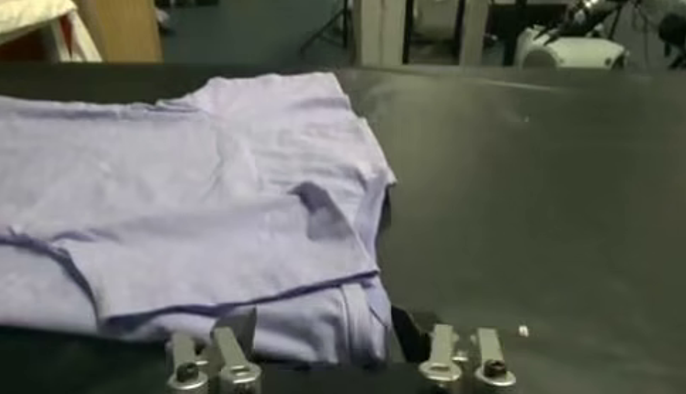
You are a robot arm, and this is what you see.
> Say the depth of pixel [376, 260]. A rough figure will do.
12 inches
> Calculate the distance from pixel [430, 257] to pixel [362, 245]. A rough figure will do.
2 inches
> Could you estimate how far pixel [362, 245] is from the camera? A rough figure will do.
11 inches
> Need the farther of pixel [339, 213] and pixel [257, 9] from the camera.
Pixel [257, 9]
> How far into the scene is pixel [430, 257], counting from the camera? A rough figure will do.
12 inches
> what is distance between pixel [376, 260] and pixel [425, 136]
A rough figure will do.
7 inches
